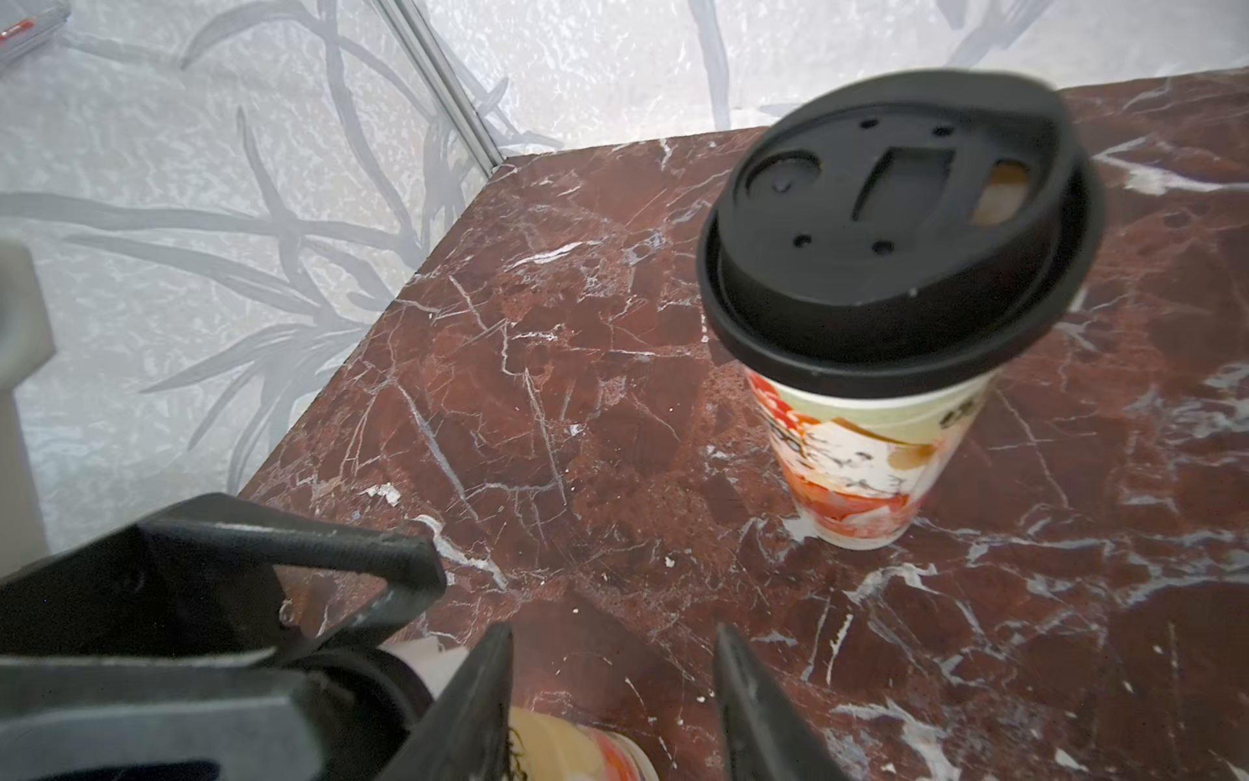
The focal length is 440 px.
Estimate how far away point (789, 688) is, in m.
0.21
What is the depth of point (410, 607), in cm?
12.0
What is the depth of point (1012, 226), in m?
0.08
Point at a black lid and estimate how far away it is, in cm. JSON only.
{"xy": [873, 288], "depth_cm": 9.1}
